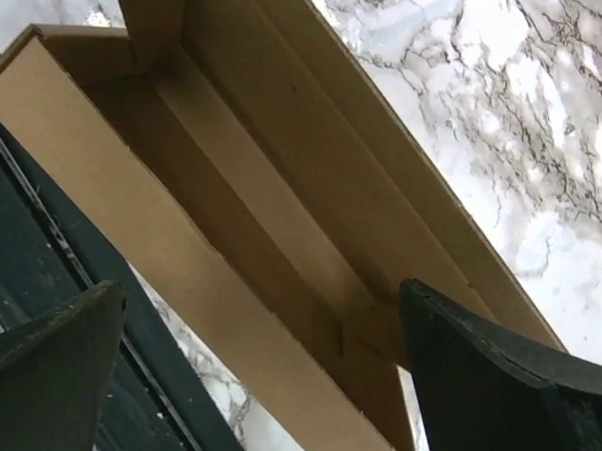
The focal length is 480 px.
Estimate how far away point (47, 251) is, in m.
0.31
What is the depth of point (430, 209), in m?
0.15
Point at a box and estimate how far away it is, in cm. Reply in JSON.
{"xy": [219, 134], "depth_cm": 27.1}
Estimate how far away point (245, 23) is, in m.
0.16
